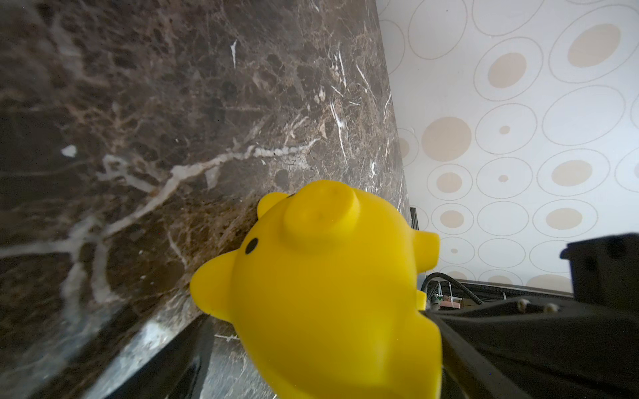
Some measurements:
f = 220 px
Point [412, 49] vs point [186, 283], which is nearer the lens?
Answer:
point [186, 283]
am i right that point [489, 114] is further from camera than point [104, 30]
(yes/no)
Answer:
yes
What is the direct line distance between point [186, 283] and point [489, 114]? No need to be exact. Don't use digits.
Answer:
twenty-four inches
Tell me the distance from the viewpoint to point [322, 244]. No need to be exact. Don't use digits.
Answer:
three inches
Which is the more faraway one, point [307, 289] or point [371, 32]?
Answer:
point [371, 32]
